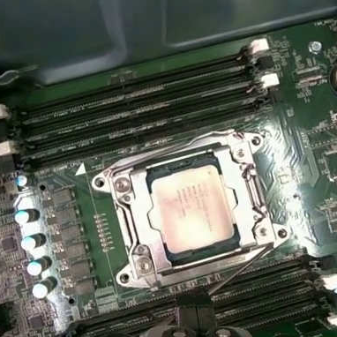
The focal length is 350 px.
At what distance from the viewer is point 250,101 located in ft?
0.680

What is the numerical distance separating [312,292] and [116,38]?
6.86 inches

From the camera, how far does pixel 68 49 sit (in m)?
0.178

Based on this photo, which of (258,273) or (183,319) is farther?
(258,273)

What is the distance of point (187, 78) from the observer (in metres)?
0.208

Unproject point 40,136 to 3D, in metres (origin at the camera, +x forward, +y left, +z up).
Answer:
(0.201, 0.074, 0.018)

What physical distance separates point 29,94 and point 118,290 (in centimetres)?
12.4

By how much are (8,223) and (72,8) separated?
0.400 ft

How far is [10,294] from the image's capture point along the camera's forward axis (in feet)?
0.639

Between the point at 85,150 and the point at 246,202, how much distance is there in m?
0.096

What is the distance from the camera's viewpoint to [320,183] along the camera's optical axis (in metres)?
0.206

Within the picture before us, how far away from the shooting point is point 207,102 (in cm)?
20.4

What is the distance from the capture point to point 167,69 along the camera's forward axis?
20.8cm

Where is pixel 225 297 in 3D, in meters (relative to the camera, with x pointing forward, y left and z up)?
(0.195, -0.032, -0.073)

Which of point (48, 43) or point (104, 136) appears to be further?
point (104, 136)

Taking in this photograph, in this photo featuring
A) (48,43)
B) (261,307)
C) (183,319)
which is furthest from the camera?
(261,307)

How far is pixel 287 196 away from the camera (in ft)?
0.670

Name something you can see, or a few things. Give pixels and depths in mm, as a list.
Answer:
- cpu [192,213]: 194 mm
